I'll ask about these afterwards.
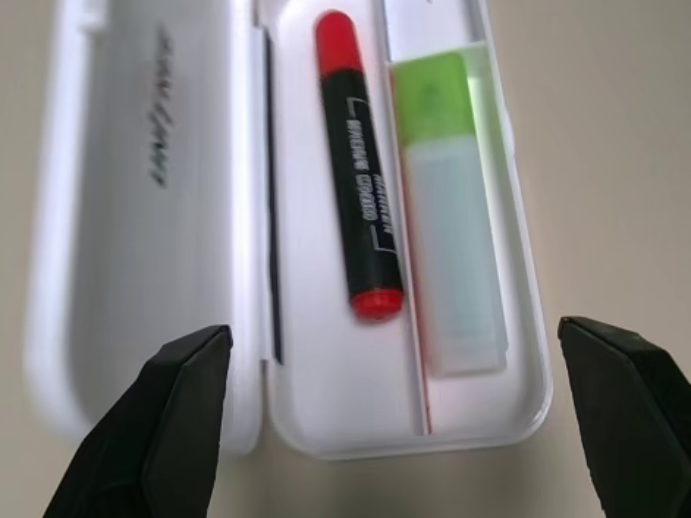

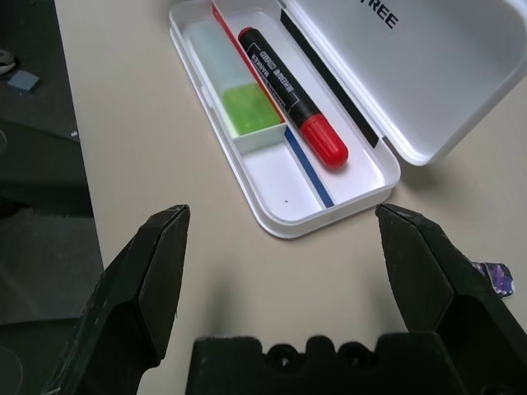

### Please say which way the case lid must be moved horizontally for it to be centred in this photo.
Left.

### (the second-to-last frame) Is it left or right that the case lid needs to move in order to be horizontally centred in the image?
Right.

